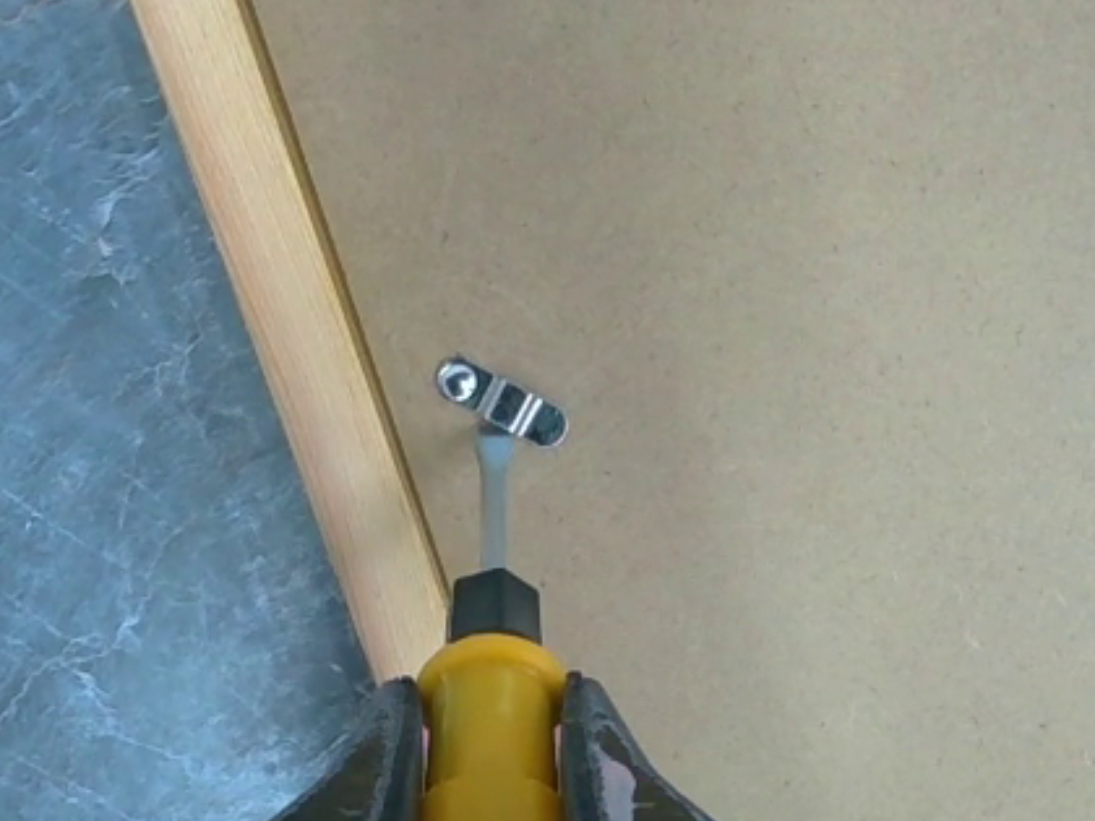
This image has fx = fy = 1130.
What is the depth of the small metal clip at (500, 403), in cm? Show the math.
Actual size ≈ 2.5 cm
Edge pixels: (436, 371), (564, 436)
Apparent size = √((564 − 436)² + (436 − 371)²) = 144 px
Distance = focal length × actual size ÷ apparent size = 1130 × 2.5 ÷ 144 = 19.6 cm
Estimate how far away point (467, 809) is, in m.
0.110
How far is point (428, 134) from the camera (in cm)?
18.4
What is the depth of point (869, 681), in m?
0.211
